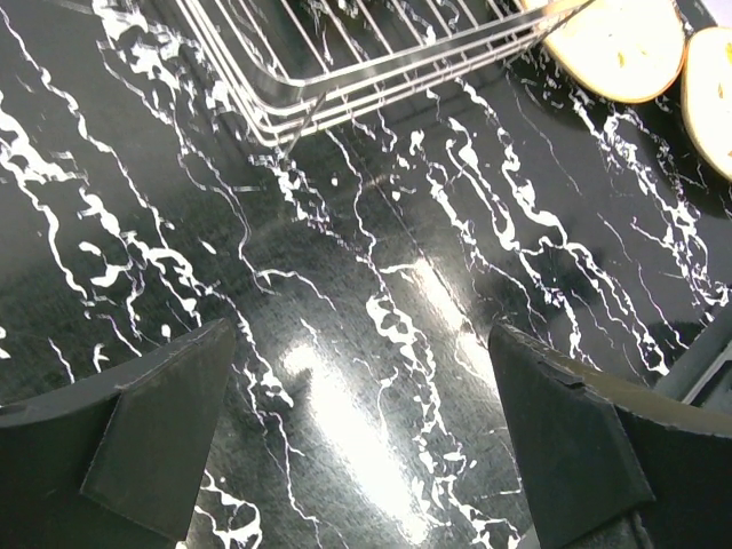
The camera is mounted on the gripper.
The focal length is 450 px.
1. what depth is point (297, 95) at
Roughly 0.215 metres from the viewpoint.
2. Which object has the greater depth, point (209, 103) or point (74, 485)?
Looks like point (209, 103).
3. Please tell me the depth of point (95, 203) as seen from the camera.
Estimated at 0.277 metres.
4. Please report the distance between the lens and point (299, 335).
Looks like 0.298 metres.
5. I'd like the distance from the camera to point (221, 187).
Maybe 0.304 metres.
6. From the camera, how far is point (413, 303)?
That's 0.329 metres.
7. Now find how far point (413, 303) is from point (74, 485).
About 0.272 metres.
8. For the log: distance between point (299, 335) and point (221, 187)?
It's about 0.115 metres.
